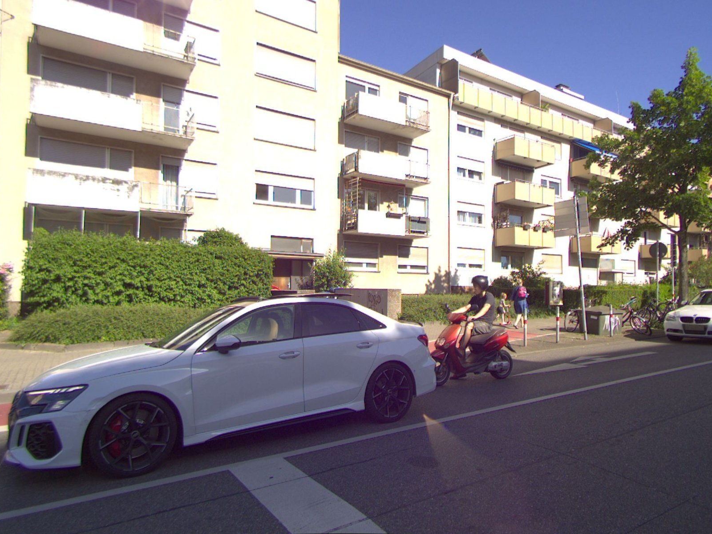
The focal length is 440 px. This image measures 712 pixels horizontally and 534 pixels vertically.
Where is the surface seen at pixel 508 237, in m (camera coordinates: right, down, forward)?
(9.47, -1.73, 27.47)

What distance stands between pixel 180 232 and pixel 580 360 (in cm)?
1493

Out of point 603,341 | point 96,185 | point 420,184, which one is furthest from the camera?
point 420,184

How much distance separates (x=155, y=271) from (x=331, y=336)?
1016 centimetres

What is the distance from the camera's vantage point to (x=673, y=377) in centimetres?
703

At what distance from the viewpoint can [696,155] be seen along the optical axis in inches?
607

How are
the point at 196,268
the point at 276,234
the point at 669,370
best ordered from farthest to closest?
the point at 276,234 > the point at 196,268 > the point at 669,370

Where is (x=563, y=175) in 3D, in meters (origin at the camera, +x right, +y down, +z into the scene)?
(15.48, -6.51, 33.00)

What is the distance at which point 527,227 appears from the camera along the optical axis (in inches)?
1102

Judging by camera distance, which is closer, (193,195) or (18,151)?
(18,151)

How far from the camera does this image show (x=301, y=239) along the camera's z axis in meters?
20.7

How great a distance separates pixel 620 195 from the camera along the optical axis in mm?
17559

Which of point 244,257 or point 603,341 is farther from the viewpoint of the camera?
point 244,257

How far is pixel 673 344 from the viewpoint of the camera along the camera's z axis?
36.2 feet

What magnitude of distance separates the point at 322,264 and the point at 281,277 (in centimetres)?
212

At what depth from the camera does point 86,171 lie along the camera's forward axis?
1592 cm

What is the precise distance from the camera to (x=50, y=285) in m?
11.6

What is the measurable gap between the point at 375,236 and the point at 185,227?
10.2m

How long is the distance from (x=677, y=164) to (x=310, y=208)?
14402mm

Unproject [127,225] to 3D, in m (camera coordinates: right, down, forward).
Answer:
(-8.74, -1.53, 16.60)

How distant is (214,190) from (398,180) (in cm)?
978

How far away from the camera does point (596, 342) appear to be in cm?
1153

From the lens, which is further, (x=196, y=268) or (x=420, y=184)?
(x=420, y=184)
